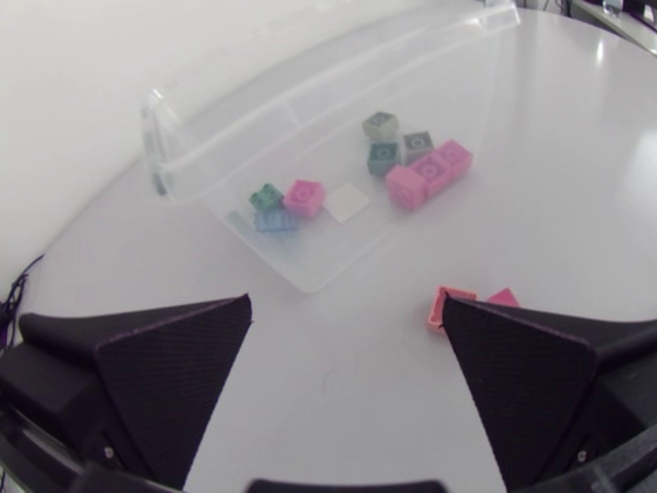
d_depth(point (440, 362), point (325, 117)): 0.074 meters.
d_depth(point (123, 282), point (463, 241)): 0.092 meters.
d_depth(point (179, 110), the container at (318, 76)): 0.115 meters.
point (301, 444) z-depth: 0.202 meters.
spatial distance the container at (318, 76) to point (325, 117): 0.020 meters.
